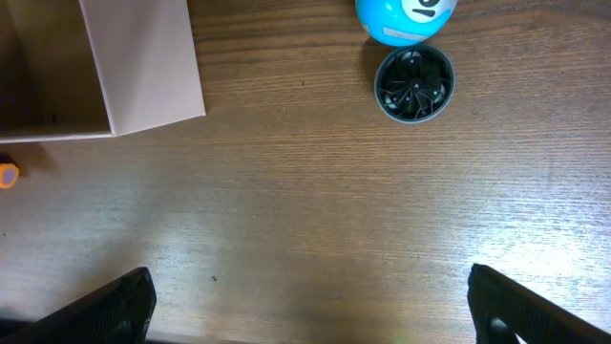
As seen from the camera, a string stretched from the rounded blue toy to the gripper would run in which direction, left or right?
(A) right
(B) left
B

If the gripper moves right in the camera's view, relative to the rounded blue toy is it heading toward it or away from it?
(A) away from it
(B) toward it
B

